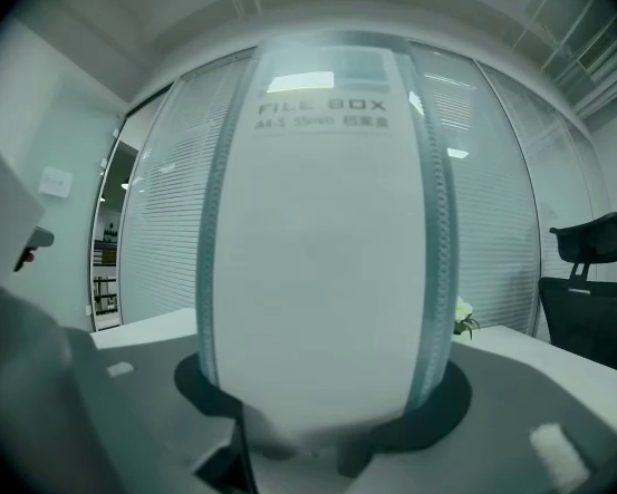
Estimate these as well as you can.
### Range to the spot at column 381, row 234?
53 millimetres

### depth from camera for the spot at column 262, row 216
59 millimetres

### How much distance separates the camera from the spot at column 167, row 272?
629 millimetres

### please estimate depth for the spot at column 352, row 241
54 millimetres

### i need the depth for the spot at column 411, row 232
52 millimetres

### What is the Euclidean distance between the spot at column 262, row 216 and the spot at column 339, row 96?
64 millimetres

### Find the depth of the spot at column 258, row 178.
61 millimetres

### Looking at this photo, what's the depth of the spot at column 339, row 96?
59 millimetres

